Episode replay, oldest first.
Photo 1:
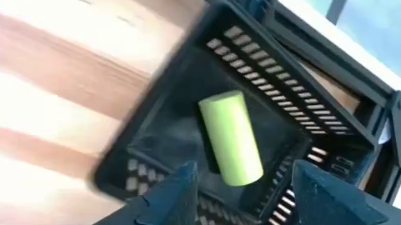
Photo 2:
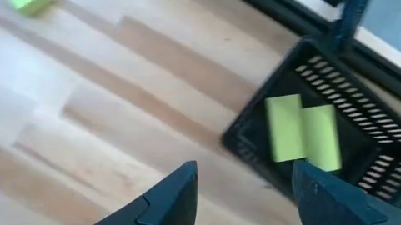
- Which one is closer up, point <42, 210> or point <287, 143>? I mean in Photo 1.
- Point <42, 210>.
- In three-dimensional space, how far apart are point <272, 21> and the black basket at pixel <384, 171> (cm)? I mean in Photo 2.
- Approx. 18.1 centimetres.
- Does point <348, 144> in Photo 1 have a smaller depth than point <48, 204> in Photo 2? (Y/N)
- Y.
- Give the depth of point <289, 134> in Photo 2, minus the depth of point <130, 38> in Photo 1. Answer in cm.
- 6.8 centimetres.
